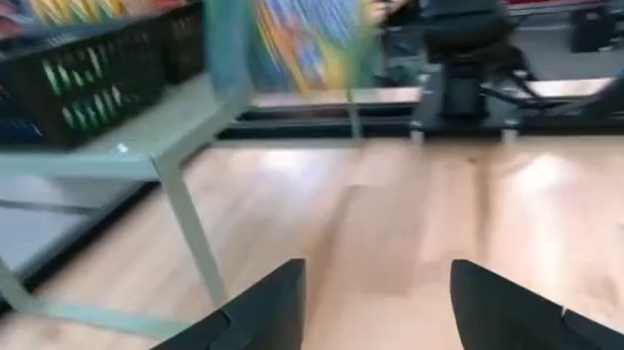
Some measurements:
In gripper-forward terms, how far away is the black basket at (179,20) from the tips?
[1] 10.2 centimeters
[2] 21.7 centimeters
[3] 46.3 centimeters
2
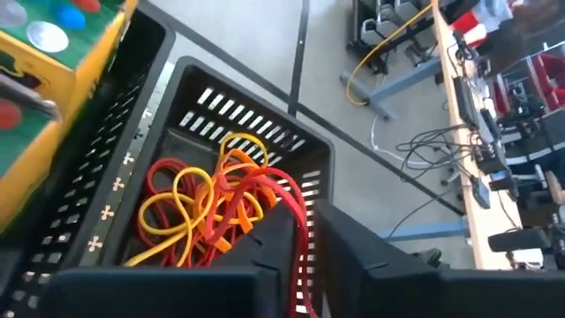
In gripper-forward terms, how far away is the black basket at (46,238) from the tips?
0.7 centimeters
